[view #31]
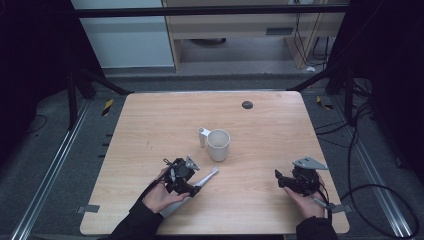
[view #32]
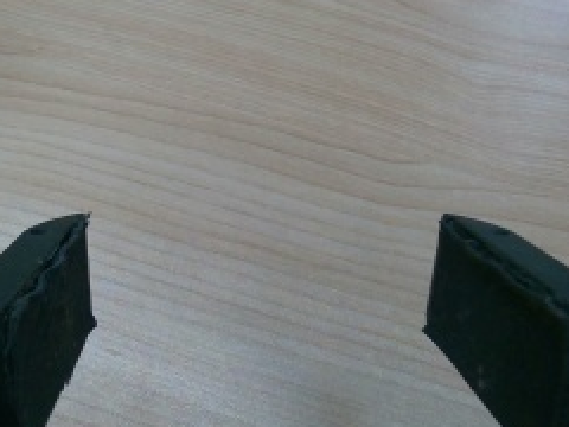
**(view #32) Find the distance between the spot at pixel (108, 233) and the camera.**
154 millimeters.

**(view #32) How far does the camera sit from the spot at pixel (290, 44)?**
212 millimeters.

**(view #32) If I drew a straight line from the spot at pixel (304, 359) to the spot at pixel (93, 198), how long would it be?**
83 millimeters.

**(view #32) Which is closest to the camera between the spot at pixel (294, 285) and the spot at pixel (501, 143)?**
The spot at pixel (294, 285).

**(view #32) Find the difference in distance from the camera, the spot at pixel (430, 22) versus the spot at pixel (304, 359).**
89 millimeters.

